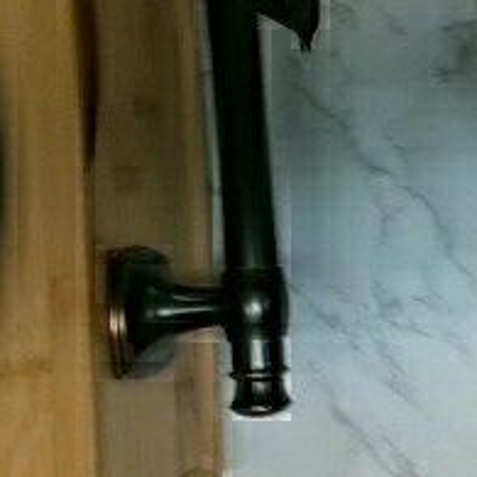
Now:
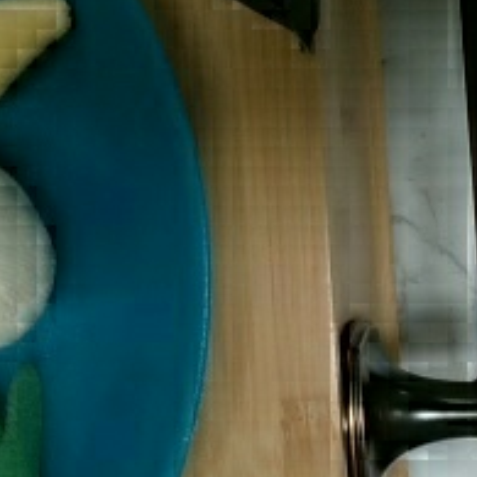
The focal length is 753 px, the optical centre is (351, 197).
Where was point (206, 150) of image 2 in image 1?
[4, 111]
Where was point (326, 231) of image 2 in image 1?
[80, 163]
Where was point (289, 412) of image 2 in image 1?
[53, 286]
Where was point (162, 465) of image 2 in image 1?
out of view
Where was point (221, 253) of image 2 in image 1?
[11, 180]
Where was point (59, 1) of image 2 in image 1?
out of view
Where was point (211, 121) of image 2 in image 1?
[7, 92]
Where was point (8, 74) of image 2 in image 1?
out of view
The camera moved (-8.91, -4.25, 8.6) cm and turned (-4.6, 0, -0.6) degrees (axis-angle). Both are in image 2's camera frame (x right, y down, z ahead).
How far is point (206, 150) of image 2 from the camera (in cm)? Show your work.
In image 1: (4, 111)
Lens distortion: small
Without the rotation = (4, 111) rotated by (4.6, 0, 0.6) degrees = (1, 45)
Disparity in x = 1 - 206 = -205 px
Pixels from centre = 1 - 351 = -350 px
Depth = (focal length × move right - pixels from centre × move ahead) / disparity = (753 × (-8.91) - (-350) × 8.6) / (-205) = (-6709.23 - (-3010)) / (-205) = -3699.23 / (-205) = 18.0 cm
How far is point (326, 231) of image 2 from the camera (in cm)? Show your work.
In image 1: (80, 163)
Lens distortion: small
Without the rotation = (80, 163) rotated by (4.6, 0, 0.6) degrees = (79, 99)
Disparity in x = 79 - 326 = -247 px
Pixels from centre = 79 - 351 = -272 px
Depth = (focal length × move right - pixels from centre × move ahead) / disparity = (753 × (-8.91) - (-272) × 8.6) / (-247) = (-6709.23 - (-2339.2)) / (-247) = -4370.03 / (-247) = 17.7 cm
